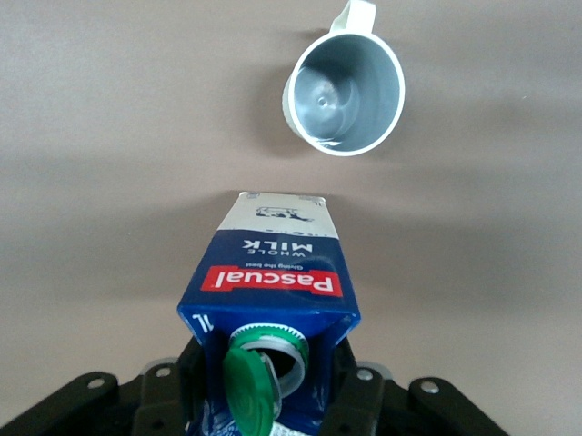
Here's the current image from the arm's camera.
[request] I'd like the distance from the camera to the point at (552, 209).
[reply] Approximately 38.5 cm.
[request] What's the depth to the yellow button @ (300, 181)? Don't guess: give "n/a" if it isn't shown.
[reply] n/a
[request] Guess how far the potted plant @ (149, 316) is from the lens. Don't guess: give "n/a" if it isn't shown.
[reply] n/a
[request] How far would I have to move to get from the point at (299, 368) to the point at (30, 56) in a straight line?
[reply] ~34.2 cm
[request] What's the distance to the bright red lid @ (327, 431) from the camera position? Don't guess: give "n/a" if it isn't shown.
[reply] n/a
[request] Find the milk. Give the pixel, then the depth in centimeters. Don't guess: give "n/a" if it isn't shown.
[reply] (274, 301), 12.6 cm
